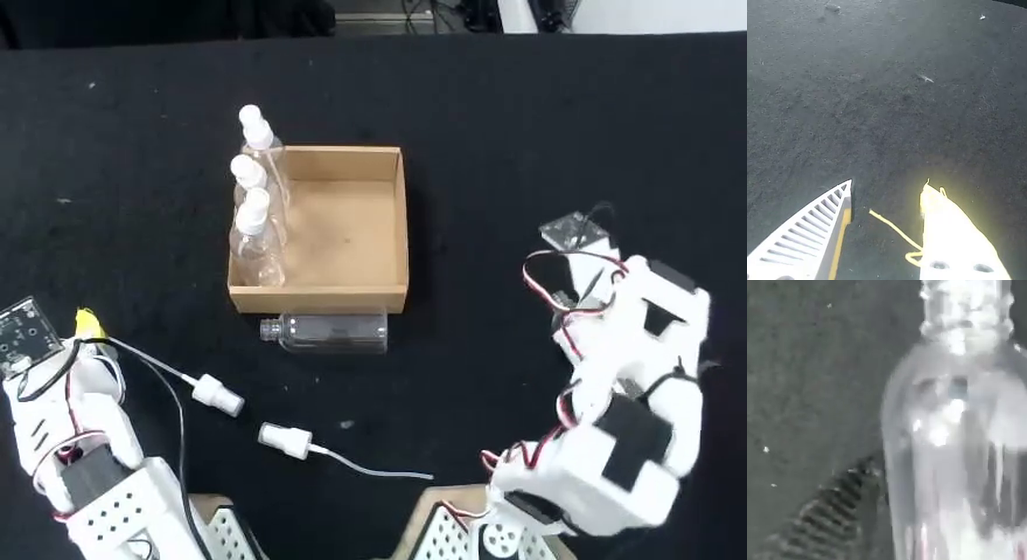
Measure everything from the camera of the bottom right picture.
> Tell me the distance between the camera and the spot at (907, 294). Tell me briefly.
Close to 0.110 meters.
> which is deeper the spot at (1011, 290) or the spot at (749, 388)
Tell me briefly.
The farther one is the spot at (749, 388).
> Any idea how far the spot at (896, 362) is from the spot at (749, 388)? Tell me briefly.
Best guess: 0.046 meters.
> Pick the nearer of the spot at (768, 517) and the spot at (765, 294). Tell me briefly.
Should be the spot at (765, 294).
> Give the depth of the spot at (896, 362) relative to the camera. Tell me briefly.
Somewhere near 0.118 meters.
